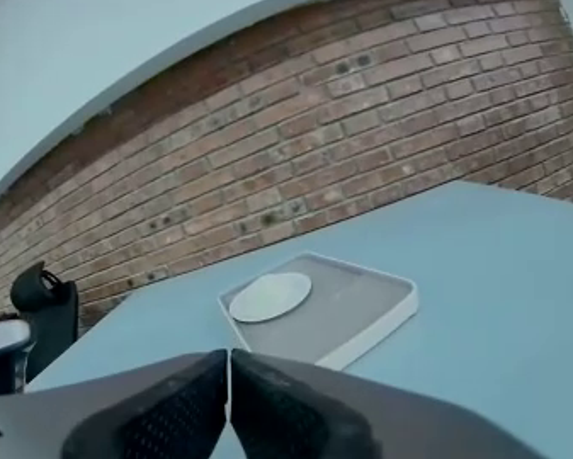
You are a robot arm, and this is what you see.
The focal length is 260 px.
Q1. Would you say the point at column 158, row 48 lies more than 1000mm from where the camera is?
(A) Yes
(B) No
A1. B

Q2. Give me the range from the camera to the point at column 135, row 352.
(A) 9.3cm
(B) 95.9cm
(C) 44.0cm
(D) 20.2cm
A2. C

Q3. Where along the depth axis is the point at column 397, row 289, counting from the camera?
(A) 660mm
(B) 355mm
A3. B

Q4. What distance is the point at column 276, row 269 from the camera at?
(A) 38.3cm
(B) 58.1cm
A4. B

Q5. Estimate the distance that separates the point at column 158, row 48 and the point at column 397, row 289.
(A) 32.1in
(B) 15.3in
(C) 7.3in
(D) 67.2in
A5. A

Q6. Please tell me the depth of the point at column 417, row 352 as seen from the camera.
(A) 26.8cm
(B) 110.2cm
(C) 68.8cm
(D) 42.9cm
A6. A

